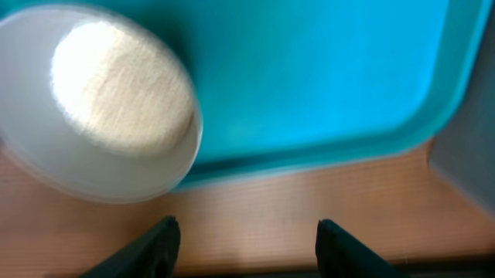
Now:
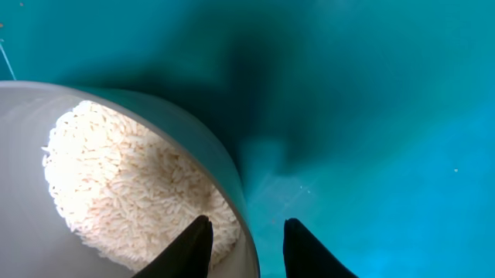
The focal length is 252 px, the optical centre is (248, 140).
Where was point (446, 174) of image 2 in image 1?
[317, 56]
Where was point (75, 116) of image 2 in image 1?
[69, 43]
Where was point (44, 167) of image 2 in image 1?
[53, 86]
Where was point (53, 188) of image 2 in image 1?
[62, 101]
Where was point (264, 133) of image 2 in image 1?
[199, 41]
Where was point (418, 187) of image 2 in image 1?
[303, 67]
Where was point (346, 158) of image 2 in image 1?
[255, 53]
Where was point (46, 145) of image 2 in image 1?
[52, 69]
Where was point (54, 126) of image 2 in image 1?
[55, 53]
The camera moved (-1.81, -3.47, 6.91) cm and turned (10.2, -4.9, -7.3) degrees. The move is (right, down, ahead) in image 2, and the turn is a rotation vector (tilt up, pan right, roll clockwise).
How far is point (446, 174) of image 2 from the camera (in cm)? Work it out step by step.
In image 1: (317, 56)
Lens distortion: small
Corrected for the turn = (317, 56) rotated by (-10.2, 4.9, 7.3) degrees = (345, 112)
Shift in x = 345 - 446 = -101 px
Pixels from centre = 345 - 248 = 97 px
Depth = (focal length * move right - pixels from centre * move ahead) / shift = (252 * (-1.81) - 97 * 6.91) / (-101) = (-456.12 - 670.27) / (-101) = -1126.39 / (-101) = 11.2 cm
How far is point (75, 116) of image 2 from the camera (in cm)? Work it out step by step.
In image 1: (69, 43)
Lens distortion: small
Corrected for the turn = (69, 43) rotated by (-10.2, 4.9, 7.3) degrees = (118, 77)
Shift in x = 118 - 75 = 43 px
Pixels from centre = 118 - 248 = -130 px
Depth = (focal length * move right - pixels from centre * move ahead) / shift = (252 * (-1.81) - (-130) * 6.91) / 43 = (-456.12 - (-898.3)) / 43 = 442.18 / 43 = 10.3 cm
